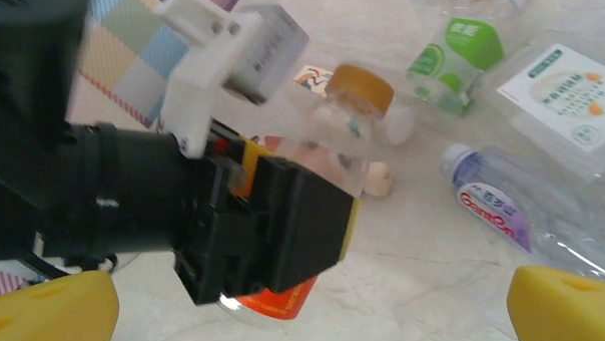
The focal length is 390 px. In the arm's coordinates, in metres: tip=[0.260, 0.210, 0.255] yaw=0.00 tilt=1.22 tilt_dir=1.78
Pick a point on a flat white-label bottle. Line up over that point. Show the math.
Flat white-label bottle: pixel (570, 104)
Spot straight below the gripper: below the picture
Error right in the picture ≈ 0.112 m
Error up in the picture ≈ 0.169 m
Picture right, in the arm's axes = (cos(yaw), sin(yaw)) = (cos(0.00), sin(0.00)) = (1.000, 0.000)
Picture up, in the arm's axes = (-sin(yaw), cos(yaw)) = (0.000, 1.000)
Move = error right · picture right + error up · picture up = 0.112 · (1.000, 0.000) + 0.169 · (0.000, 1.000) = (0.112, 0.169) m
Target = tip + move = (0.260, 0.210) + (0.112, 0.169) = (0.372, 0.379) m
Distance to move = √(0.112² + 0.169²) = 0.203 m
Lined up already (within 0.02 m)? 0.203 ≥ 0.02, so no
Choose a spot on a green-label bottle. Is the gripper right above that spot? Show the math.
Green-label bottle: pixel (455, 60)
Spot straight below the gripper: below the picture
Error right in the picture ≈ 0.051 m
Error up in the picture ≈ 0.254 m
Picture right, in the arm's axes = (cos(yaw), sin(yaw)) = (cos(0.00), sin(0.00)) = (1.000, 0.000)
Picture up, in the arm's axes = (-sin(yaw), cos(yaw)) = (0.000, 1.000)
Move = error right · picture right + error up · picture up = 0.051 · (1.000, 0.000) + 0.254 · (0.000, 1.000) = (0.051, 0.254) m
Target = tip + move = (0.260, 0.210) + (0.051, 0.254) = (0.311, 0.464) m
Distance to move = √(0.051² + 0.254²) = 0.259 m
Lined up (within 0.02 m)? 0.259 ≥ 0.02, so no
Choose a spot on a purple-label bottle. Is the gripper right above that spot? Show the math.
Purple-label bottle: pixel (490, 211)
Spot straight below the gripper: below the picture
Error right in the picture ≈ 0.036 m
Error up in the picture ≈ 0.107 m
Picture right, in the arm's axes = (cos(yaw), sin(yaw)) = (cos(0.00), sin(0.00)) = (1.000, 0.000)
Picture up, in the arm's axes = (-sin(yaw), cos(yaw)) = (0.000, 1.000)
Move = error right · picture right + error up · picture up = 0.036 · (1.000, 0.000) + 0.107 · (0.000, 1.000) = (0.036, 0.107) m
Target = tip + move = (0.260, 0.210) + (0.036, 0.107) = (0.296, 0.317) m
Distance to move = √(0.036² + 0.107²) = 0.113 m
Lined up (within 0.02 m)? 0.113 ≥ 0.02, so no
